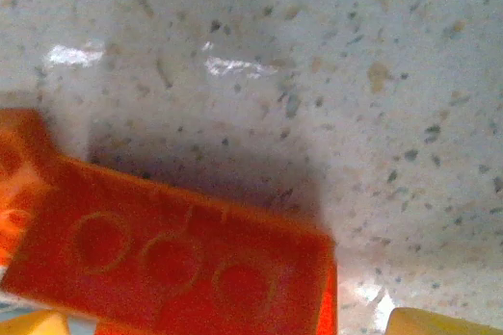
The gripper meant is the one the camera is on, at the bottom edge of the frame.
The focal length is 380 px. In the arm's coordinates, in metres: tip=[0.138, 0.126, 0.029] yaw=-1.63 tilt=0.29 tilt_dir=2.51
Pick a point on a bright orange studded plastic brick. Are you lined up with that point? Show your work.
Bright orange studded plastic brick: at (203, 284)
Where the gripper would land: (226, 327)
Offset right in the image ≈ -0.005 m
Offset up in the image ≈ 0.020 m
Image right, in the arm's axes = (cos(yaw), sin(yaw)) = (cos(-1.63), sin(-1.63)) = (-0.059, -0.998)
Image up, in the arm's axes = (-sin(yaw), cos(yaw)) = (0.998, -0.059)
Move = offset right * image right + offset up * image up = -0.005 * (-0.059, -0.998) + 0.020 * (0.998, -0.059) = (0.020, 0.004) m
New position = tip + move = (0.138, 0.126) + (0.020, 0.004) = (0.158, 0.130) m
Distance to move = sqrt(0.020^2 + 0.004^2) = 0.02040 m
Lined up (within 0.02 m)? 0.02040 >= 0.02, so no
